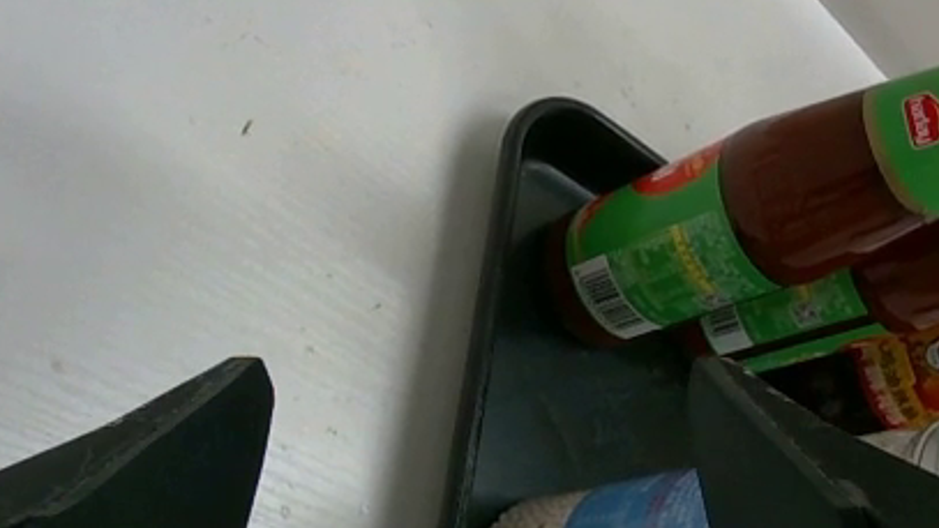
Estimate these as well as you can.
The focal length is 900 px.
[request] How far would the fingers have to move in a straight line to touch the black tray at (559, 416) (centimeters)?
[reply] The gap is 16.9 cm.
